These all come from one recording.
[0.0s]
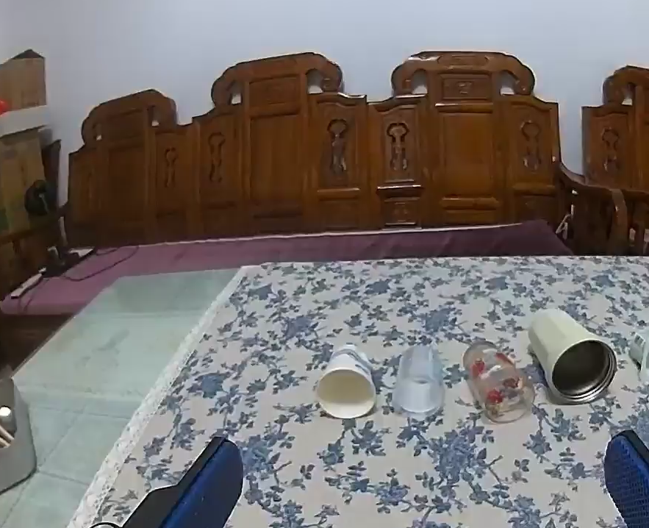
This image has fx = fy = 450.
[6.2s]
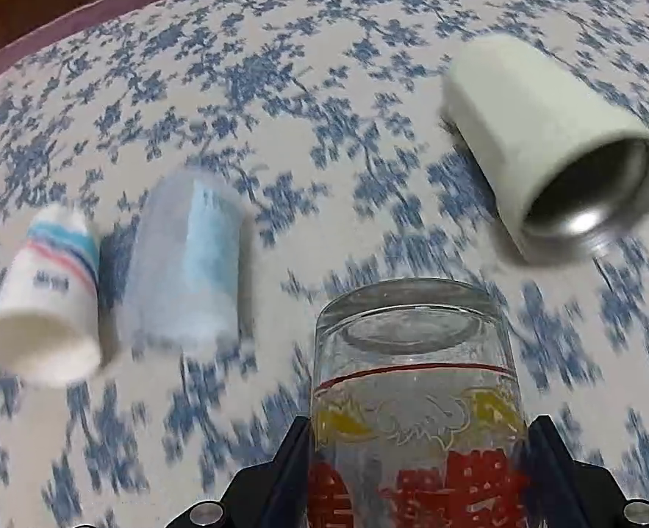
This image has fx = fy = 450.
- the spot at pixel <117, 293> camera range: 0.26 m
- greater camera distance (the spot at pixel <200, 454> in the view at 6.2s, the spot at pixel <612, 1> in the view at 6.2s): The spot at pixel <612, 1> in the view at 6.2s
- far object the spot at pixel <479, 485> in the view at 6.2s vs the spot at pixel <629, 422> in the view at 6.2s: The spot at pixel <629, 422> in the view at 6.2s
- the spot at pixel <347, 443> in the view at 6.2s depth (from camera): 0.09 m
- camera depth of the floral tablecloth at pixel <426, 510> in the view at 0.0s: 0.38 m
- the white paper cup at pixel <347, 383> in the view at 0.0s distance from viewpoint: 0.52 m
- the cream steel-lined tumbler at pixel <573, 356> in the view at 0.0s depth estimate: 0.50 m
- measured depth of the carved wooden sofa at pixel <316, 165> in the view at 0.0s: 1.67 m
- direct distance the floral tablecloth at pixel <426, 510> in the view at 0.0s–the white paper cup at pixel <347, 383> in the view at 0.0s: 0.18 m
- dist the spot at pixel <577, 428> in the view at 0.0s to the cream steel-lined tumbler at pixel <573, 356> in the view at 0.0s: 0.10 m
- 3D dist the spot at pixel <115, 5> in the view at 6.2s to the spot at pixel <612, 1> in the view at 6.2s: 1.03 m
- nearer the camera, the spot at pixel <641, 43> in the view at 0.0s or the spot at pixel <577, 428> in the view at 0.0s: The spot at pixel <577, 428> in the view at 0.0s
